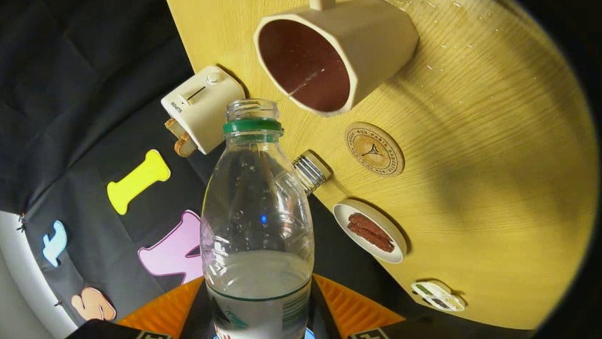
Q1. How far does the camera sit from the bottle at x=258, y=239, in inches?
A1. The distance between the lens and the bottle at x=258, y=239 is 3.8 inches.

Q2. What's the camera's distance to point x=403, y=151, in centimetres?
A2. Point x=403, y=151 sits 27.6 centimetres from the camera.

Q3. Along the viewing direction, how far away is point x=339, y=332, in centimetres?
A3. The z-distance from the camera to point x=339, y=332 is 7.4 centimetres.

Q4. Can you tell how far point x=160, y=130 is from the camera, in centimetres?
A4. From where the picture was taken, point x=160, y=130 is about 81.8 centimetres away.

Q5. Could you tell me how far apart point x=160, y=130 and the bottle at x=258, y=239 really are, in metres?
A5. Measured point to point, point x=160, y=130 and the bottle at x=258, y=239 are 0.933 metres apart.

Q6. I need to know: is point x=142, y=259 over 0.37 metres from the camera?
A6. Yep

